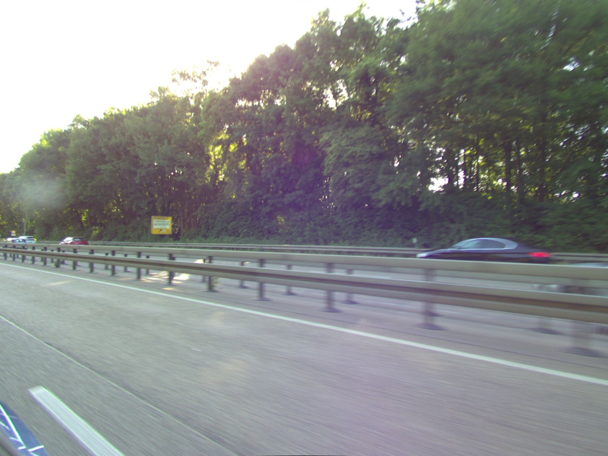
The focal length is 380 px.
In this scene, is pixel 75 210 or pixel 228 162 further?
pixel 75 210

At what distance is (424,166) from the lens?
2267 cm

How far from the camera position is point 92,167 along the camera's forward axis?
48032mm

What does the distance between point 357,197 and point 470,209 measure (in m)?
6.99

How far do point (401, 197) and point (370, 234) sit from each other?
14.2ft

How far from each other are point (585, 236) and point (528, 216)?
2648 mm

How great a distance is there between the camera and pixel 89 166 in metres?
47.8

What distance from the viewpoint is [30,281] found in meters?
12.4

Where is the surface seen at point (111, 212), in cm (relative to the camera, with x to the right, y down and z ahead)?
(-2857, -230, 5656)

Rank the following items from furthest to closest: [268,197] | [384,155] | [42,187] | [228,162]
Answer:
[42,187] → [228,162] → [268,197] → [384,155]

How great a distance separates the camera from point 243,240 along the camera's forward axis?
36.7 meters

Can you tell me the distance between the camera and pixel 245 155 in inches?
1394

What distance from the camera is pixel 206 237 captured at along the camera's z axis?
41.4 m

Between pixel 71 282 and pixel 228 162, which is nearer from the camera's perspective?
pixel 71 282

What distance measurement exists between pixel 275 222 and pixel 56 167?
43.9 m

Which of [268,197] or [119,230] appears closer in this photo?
[268,197]

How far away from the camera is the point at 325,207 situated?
3111 cm

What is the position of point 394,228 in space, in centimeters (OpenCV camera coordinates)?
(601, 2, 2521)

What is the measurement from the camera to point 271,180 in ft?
112

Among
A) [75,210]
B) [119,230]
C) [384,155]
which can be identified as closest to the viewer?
[384,155]

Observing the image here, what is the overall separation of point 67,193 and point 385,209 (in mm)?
48509

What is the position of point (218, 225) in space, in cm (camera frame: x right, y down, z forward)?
(-901, -23, 4005)

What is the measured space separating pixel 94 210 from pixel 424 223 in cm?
4947
